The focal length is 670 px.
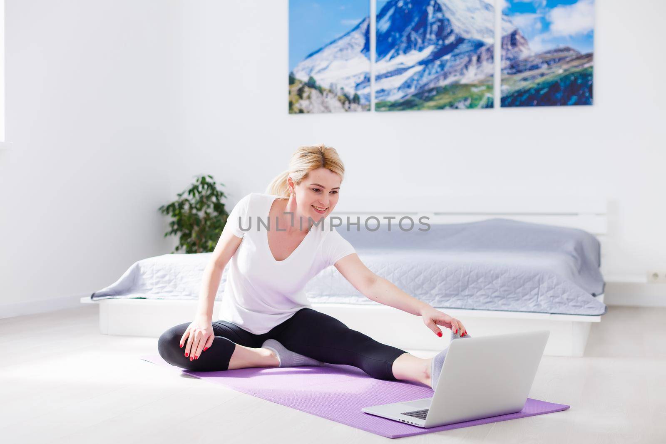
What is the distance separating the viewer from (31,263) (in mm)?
3803

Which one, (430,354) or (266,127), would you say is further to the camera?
(266,127)

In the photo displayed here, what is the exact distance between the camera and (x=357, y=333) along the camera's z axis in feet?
7.19

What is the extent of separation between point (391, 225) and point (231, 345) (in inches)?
87.5

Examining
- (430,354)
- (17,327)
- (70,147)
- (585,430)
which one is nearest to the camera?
(585,430)

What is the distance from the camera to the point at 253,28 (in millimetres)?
5047

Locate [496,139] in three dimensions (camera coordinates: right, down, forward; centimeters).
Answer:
(110, -56, 452)

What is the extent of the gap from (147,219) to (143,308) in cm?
198

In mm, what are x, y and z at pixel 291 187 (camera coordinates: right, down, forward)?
(-136, -112, 2189)

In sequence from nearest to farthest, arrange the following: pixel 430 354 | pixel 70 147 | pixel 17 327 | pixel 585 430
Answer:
pixel 585 430, pixel 430 354, pixel 17 327, pixel 70 147

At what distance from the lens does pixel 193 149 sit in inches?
204

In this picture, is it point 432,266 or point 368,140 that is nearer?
point 432,266

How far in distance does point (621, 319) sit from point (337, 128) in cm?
228

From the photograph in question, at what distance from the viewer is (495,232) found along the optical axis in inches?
156

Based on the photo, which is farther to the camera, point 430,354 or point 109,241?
point 109,241

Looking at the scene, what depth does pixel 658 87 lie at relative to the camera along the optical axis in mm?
4258

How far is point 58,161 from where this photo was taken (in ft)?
13.1

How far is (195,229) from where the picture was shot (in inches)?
192

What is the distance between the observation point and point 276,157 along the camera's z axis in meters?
5.00

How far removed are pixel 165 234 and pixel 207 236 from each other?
1.02ft

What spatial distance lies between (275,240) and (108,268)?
2.62m

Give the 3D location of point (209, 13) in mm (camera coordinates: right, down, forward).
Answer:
(-948, -1600, 5160)

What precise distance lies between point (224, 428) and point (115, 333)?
5.29 feet
